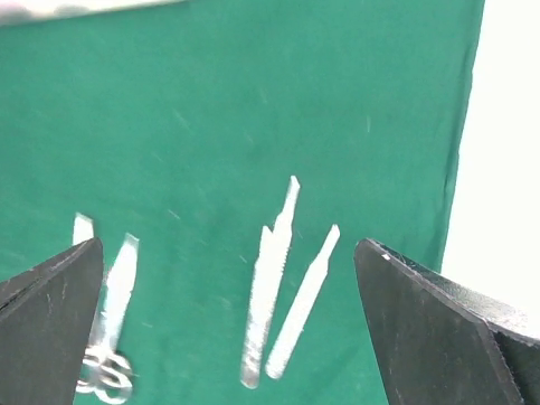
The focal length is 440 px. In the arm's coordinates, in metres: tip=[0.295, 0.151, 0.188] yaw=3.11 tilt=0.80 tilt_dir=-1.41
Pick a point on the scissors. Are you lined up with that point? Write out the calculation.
Scissors: pixel (105, 377)
Spot straight below the gripper: (277, 200)
Error right in the image ≈ -0.140 m
Error up in the image ≈ -0.148 m
Image right, in the arm's axes = (cos(yaw), sin(yaw)) = (cos(3.11), sin(3.11)) = (-1.000, 0.032)
Image up, in the arm's axes = (-sin(yaw), cos(yaw)) = (-0.032, -1.000)
Move = error right × image right + error up × image up = -0.140 × (-1.000, 0.032) + (-0.148) × (-0.032, -1.000) = (0.145, 0.144) m
Target = tip + move = (0.295, 0.151) + (0.145, 0.144) = (0.440, 0.295) m
Distance to move = √(0.145² + 0.144²) = 0.204 m
Lined up (within 0.02 m)? 0.204 ≥ 0.02, so no
